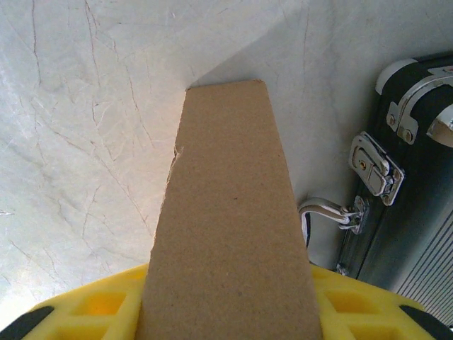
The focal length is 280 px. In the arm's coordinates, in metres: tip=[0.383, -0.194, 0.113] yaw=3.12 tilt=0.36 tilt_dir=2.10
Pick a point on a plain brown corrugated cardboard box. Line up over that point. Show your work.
Plain brown corrugated cardboard box: pixel (226, 198)
Where the gripper would land: (192, 123)
Error right in the image ≈ 0.003 m
Error up in the image ≈ 0.026 m (measured in the arm's xy plane; from this camera angle, the point appears below the landing spot)
Image right, in the arm's axes = (cos(yaw), sin(yaw)) = (cos(3.12), sin(3.12)) = (-1.000, 0.022)
Image up, in the arm's axes = (-sin(yaw), cos(yaw)) = (-0.022, -1.000)
Move = error right * image right + error up * image up = 0.003 * (-1.000, 0.022) + 0.026 * (-0.022, -1.000) = (-0.004, -0.026) m
New position = tip + move = (0.383, -0.194) + (-0.004, -0.026) = (0.379, -0.220) m
Length of the move = sqrt((-0.004)^2 + (-0.026)^2) = 0.026 m
Lined up before moving (within 0.02 m)? 0.026 >= 0.02, so no
